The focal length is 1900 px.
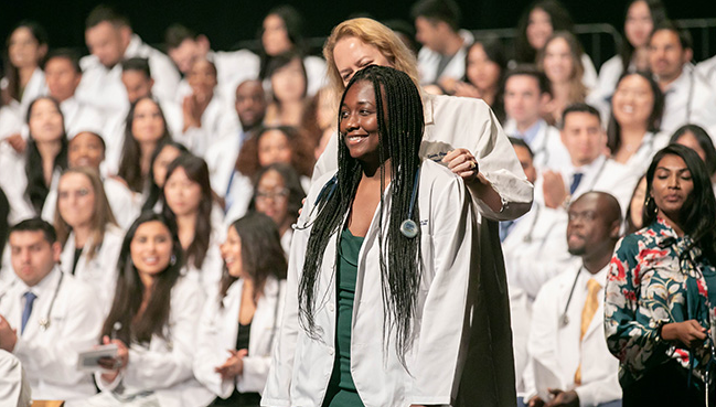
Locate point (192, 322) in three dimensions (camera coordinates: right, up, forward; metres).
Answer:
(-1.02, -0.73, 11.67)

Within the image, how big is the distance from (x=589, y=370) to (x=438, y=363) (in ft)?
19.7

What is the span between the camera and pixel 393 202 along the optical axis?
468 centimetres

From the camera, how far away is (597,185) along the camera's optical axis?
40.3 feet

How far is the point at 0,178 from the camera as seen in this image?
50.8ft

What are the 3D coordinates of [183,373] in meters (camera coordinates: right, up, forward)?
(-1.03, -1.01, 11.25)

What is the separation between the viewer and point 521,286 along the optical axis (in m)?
11.6

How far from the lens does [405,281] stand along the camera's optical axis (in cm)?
456

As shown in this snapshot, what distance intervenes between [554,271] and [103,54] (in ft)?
21.3

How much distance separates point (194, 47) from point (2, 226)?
10.9 feet

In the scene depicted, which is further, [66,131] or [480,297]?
[66,131]

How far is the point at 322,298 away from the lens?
4718 mm

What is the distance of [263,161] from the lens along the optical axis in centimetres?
1395

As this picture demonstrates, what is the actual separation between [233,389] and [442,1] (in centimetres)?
487

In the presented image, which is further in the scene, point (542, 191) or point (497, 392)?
point (542, 191)

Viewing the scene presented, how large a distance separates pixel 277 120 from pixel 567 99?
2.72 m

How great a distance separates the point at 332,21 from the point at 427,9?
109cm

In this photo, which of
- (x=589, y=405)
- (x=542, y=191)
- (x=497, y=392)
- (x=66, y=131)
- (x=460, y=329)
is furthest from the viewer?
(x=66, y=131)

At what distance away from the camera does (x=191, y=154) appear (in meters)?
13.7

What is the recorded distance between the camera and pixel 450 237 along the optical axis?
15.1ft

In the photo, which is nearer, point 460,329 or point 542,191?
point 460,329

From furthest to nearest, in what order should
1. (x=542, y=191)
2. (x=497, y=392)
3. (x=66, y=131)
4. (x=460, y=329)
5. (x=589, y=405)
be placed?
1. (x=66, y=131)
2. (x=542, y=191)
3. (x=589, y=405)
4. (x=497, y=392)
5. (x=460, y=329)

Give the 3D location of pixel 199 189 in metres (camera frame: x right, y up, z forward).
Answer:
(-1.12, 0.10, 13.39)
